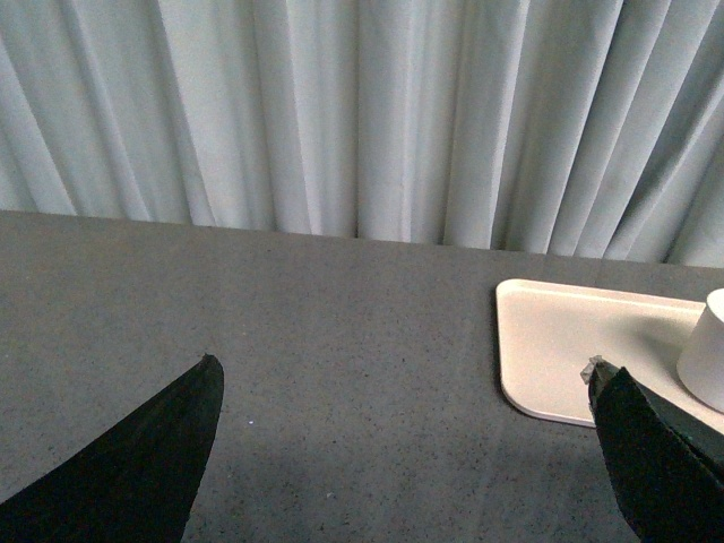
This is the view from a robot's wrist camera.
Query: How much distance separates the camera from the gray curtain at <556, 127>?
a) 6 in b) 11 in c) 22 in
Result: c
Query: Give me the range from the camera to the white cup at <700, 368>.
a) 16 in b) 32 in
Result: a
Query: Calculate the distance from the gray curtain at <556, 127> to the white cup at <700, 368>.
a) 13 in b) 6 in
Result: a
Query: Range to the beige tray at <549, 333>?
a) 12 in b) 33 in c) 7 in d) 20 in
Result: d
